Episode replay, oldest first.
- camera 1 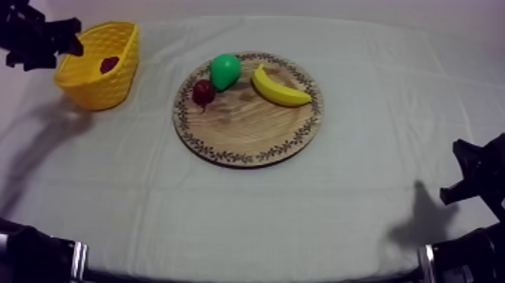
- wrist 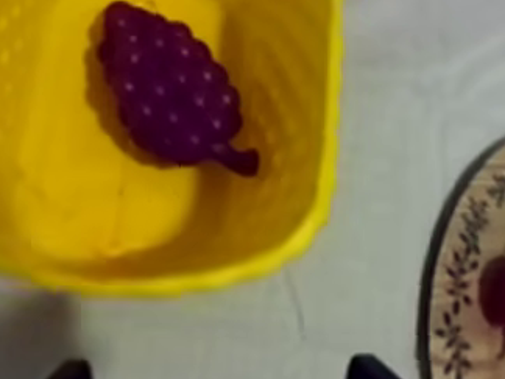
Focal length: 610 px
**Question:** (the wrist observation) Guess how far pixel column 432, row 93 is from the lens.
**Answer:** about 427 millimetres

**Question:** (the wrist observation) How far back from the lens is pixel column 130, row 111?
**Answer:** about 340 millimetres

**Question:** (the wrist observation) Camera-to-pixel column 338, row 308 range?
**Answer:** about 370 millimetres

